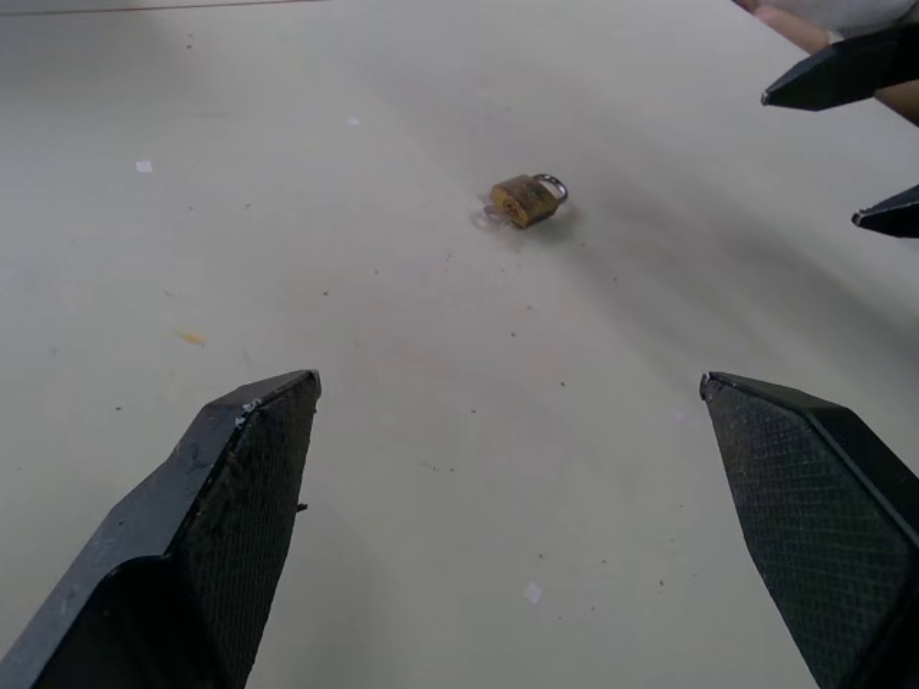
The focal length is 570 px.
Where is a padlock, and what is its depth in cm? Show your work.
Location: (526, 198)
Edges: (517, 176), (533, 224)
Size in the image = sqrt((533 - 517)^2 + (224 - 176)^2) = 51 px
Real size: about 2.3 cm
Distance = focal length * real size / size in the image = 570 * 2.3 / 51 = 25.7 cm
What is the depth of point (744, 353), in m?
0.25
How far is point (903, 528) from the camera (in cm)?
5.8
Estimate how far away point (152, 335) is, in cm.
16.4
